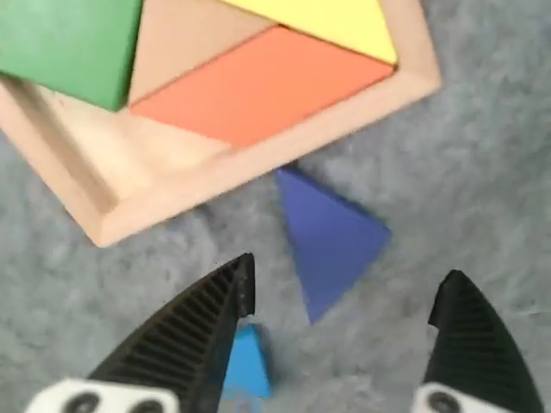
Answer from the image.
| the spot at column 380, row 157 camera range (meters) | 0.130 |
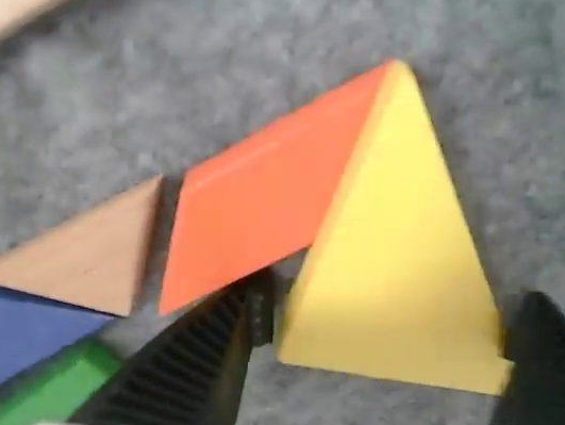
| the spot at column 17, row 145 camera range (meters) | 0.099 |
